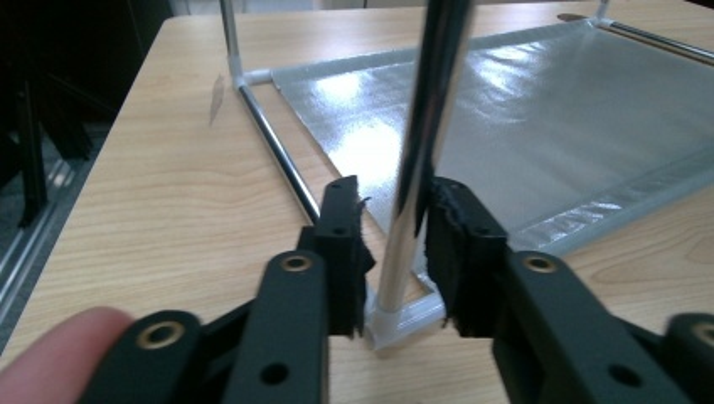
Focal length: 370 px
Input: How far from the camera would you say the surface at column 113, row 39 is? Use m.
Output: 1.144 meters
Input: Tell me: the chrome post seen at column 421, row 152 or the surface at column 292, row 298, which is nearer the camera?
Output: the surface at column 292, row 298
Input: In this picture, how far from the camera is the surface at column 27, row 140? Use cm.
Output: 105.8 centimeters
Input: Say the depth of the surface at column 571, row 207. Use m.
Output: 0.221 meters
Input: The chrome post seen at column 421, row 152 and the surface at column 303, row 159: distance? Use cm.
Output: 16.8 centimeters
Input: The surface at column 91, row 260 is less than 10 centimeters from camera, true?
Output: nope
